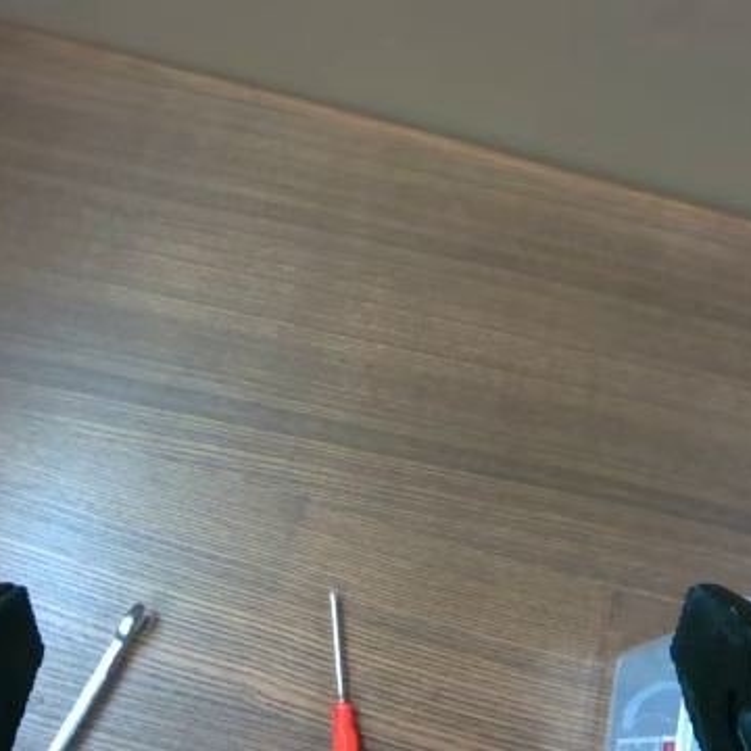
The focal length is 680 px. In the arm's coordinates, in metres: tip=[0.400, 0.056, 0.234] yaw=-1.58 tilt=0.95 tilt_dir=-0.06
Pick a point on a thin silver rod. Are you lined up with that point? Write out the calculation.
Thin silver rod: pixel (341, 668)
Spot straight below the gripper: (317, 699)
Error right in the image ~ 0.010 m
Error up in the image ~ 0.014 m
Image right, in the arm's axes = (cos(yaw), sin(yaw)) = (cos(-1.58), sin(-1.58)) = (-0.009, -1.000)
Image up, in the arm's axes = (-sin(yaw), cos(yaw)) = (1.000, -0.009)
Move = error right * image right + error up * image up = 0.010 * (-0.009, -1.000) + 0.014 * (1.000, -0.009) = (0.014, -0.010) m
Target = tip + move = (0.400, 0.056) + (0.014, -0.010) = (0.414, 0.046) m
Length of the move = sqrt(0.014**2 + (-0.010)**2) = 0.017 m
Lined up (within 0.02 m)? 0.017 < 0.02, so yes
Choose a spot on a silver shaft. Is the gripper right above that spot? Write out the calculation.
Silver shaft: pixel (136, 618)
Spot straight below the gripper: (317, 699)
Error right in the image ~ -0.087 m
Error up in the image ~ 0.033 m
Image right, in the arm's axes = (cos(yaw), sin(yaw)) = (cos(-1.58), sin(-1.58)) = (-0.009, -1.000)
Image up, in the arm's axes = (-sin(yaw), cos(yaw)) = (1.000, -0.009)
Move = error right * image right + error up * image up = -0.087 * (-0.009, -1.000) + 0.033 * (1.000, -0.009) = (0.034, 0.087) m
Target = tip + move = (0.400, 0.056) + (0.034, 0.087) = (0.434, 0.143) m
Length of the move = sqrt(0.034**2 + 0.087**2) = 0.093 m
Lined up (within 0.02 m)? 0.093 >= 0.02, so no
